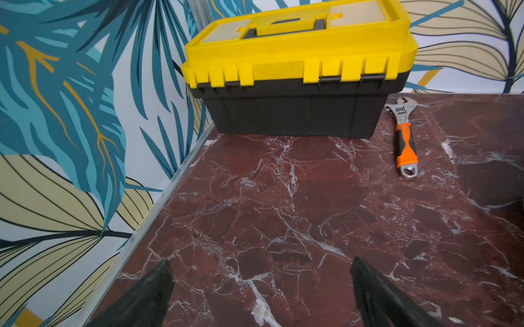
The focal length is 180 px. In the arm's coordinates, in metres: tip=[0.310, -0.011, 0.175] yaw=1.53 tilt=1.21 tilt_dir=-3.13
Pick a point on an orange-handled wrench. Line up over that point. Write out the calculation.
Orange-handled wrench: at (401, 109)
Where the gripper would land: (278, 307)
Gap right in the picture ≈ 0.268 m
Gap up in the picture ≈ 0.297 m
Picture right, in the arm's axes = (cos(yaw), sin(yaw)) = (cos(1.53), sin(1.53)) = (0.041, 0.999)
Picture up, in the arm's axes = (-sin(yaw), cos(yaw)) = (-0.999, 0.041)
Move = gap right · picture right + gap up · picture up = 0.268 · (0.041, 0.999) + 0.297 · (-0.999, 0.041) = (-0.286, 0.280) m
Goal = tip + move = (0.310, -0.011) + (-0.286, 0.280) = (0.024, 0.269) m
Distance to move = √((-0.286)² + 0.280²) = 0.400 m
Already lined up (within 0.02 m)? 0.400 ≥ 0.02, so no
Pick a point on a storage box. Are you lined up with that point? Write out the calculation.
Storage box: at (297, 70)
Where the gripper would land: (278, 307)
Gap right in the picture ≈ 0.051 m
Gap up in the picture ≈ 0.249 m
Picture right, in the arm's axes = (cos(yaw), sin(yaw)) = (cos(1.53), sin(1.53)) = (0.041, 0.999)
Picture up, in the arm's axes = (-sin(yaw), cos(yaw)) = (-0.999, 0.041)
Move = gap right · picture right + gap up · picture up = 0.051 · (0.041, 0.999) + 0.249 · (-0.999, 0.041) = (-0.247, 0.061) m
Goal = tip + move = (0.310, -0.011) + (-0.247, 0.061) = (0.063, 0.050) m
Distance to move = √((-0.247)² + 0.061²) = 0.254 m
Lined up (within 0.02 m)? 0.254 ≥ 0.02, so no
